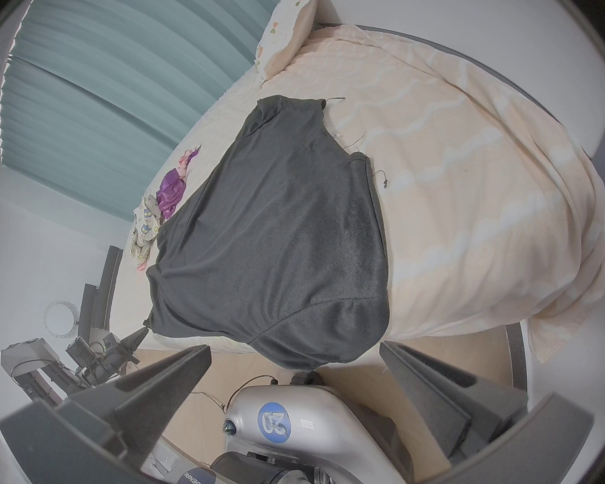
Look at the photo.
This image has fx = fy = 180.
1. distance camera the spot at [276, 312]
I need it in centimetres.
19.0 centimetres
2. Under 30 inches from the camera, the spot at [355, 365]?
Yep
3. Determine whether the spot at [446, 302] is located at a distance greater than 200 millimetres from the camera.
Nope
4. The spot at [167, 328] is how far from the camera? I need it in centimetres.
32.3 centimetres
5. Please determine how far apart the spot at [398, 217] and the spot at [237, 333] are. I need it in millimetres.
225 millimetres
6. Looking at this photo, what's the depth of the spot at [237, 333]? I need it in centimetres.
21.2 centimetres
